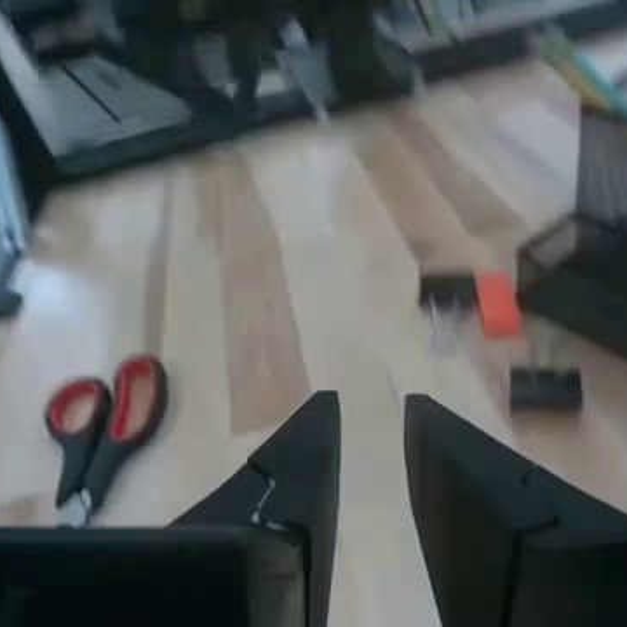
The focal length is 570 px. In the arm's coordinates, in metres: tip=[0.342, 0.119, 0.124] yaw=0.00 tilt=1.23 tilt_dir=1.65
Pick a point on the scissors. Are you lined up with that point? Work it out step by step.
Scissors: at (101, 441)
Spot straight below the gripper: below the image
Offset right in the image ≈ -0.159 m
Offset up in the image ≈ 0.116 m
Image right, in the arm's axes = (cos(yaw), sin(yaw)) = (cos(0.00), sin(0.00)) = (1.000, 0.000)
Image up, in the arm's axes = (-sin(yaw), cos(yaw)) = (0.000, 1.000)
Move = offset right × image right + offset up × image up = -0.159 × (1.000, 0.000) + 0.116 × (0.000, 1.000) = (-0.159, 0.116) m
Goal = tip + move = (0.342, 0.119) + (-0.159, 0.116) = (0.183, 0.235) m
Distance to move = √((-0.159)² + 0.116²) = 0.197 m
Lined up (within 0.02 m)? 0.197 ≥ 0.02, so no
